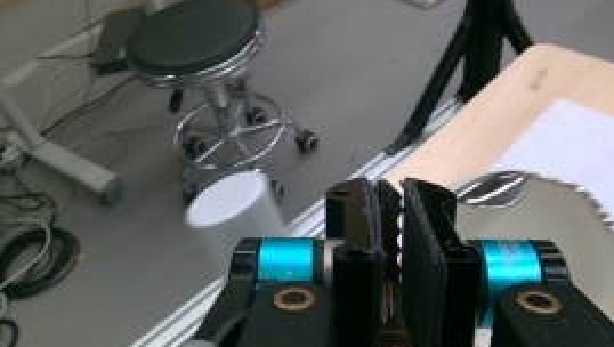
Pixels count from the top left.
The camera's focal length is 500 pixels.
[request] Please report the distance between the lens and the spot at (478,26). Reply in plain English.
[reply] It's 1.27 meters away.
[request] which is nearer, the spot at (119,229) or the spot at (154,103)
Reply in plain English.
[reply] Pretty sure it's the spot at (119,229).
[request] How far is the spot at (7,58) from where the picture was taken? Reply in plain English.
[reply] Around 1.82 meters.
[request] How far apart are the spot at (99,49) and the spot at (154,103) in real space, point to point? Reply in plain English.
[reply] Best guess: 0.47 meters.
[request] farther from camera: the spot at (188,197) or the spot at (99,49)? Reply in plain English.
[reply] The spot at (99,49), by depth.
